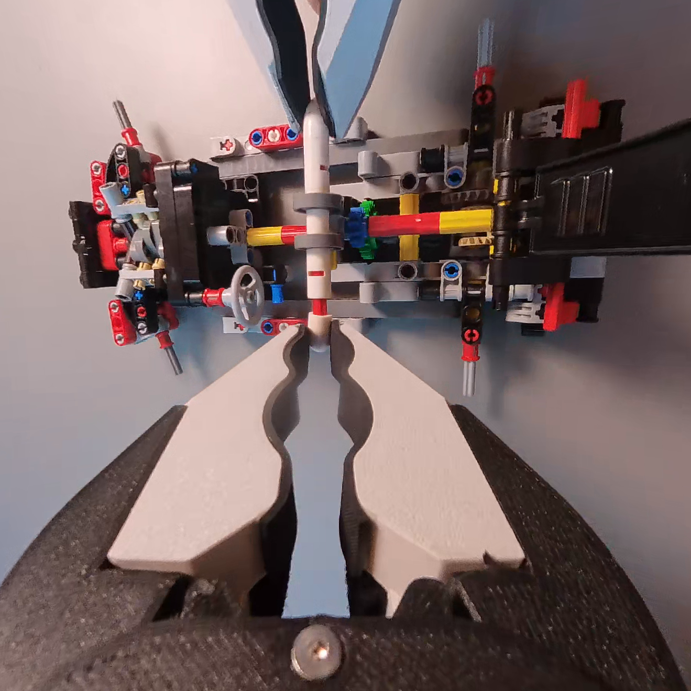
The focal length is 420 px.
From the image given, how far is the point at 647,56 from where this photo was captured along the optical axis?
159mm

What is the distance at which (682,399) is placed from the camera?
0.573ft

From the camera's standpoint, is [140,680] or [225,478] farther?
[225,478]

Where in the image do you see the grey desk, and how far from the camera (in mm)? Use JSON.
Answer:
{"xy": [35, 53], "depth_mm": 221}

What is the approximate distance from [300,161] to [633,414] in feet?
0.570

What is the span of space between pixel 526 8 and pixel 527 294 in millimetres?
107

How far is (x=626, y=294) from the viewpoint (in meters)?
0.173

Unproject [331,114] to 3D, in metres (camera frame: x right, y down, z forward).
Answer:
(-0.005, -0.067, 0.127)

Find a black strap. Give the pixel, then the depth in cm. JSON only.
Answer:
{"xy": [688, 188], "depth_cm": 8.1}

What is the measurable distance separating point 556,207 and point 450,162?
5.2 cm

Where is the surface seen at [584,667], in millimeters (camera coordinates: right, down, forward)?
(29, 40, 53)

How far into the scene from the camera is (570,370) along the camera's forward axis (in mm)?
183

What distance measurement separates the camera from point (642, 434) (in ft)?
0.591

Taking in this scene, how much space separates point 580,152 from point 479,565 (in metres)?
0.123

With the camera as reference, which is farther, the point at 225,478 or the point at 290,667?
the point at 225,478

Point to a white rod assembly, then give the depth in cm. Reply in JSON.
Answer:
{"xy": [318, 216], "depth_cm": 13.6}

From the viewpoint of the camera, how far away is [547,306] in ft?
0.476

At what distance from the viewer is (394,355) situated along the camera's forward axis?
0.201 metres

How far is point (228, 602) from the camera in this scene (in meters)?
0.056
